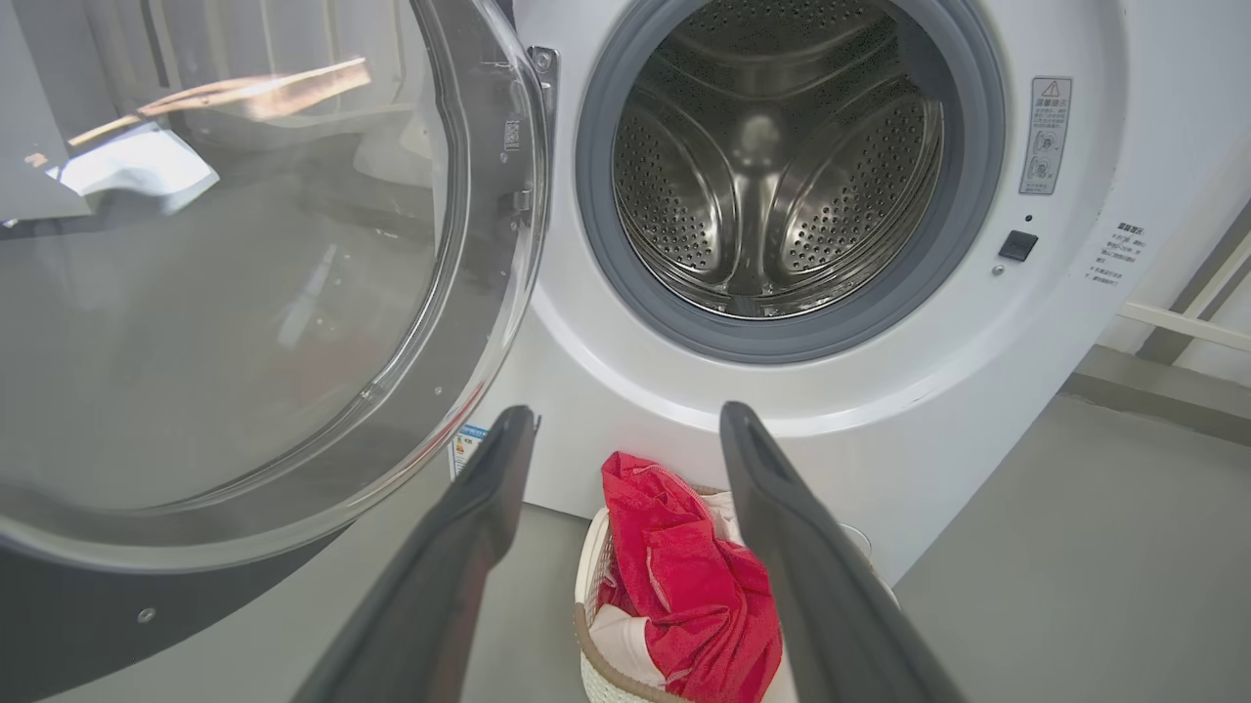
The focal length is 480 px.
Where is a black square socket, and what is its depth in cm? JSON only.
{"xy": [1018, 244], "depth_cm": 38.1}
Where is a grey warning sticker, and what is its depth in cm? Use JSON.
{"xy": [1045, 137], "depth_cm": 34.0}
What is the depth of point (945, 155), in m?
0.37
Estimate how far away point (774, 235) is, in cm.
75.9
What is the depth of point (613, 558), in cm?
53.1
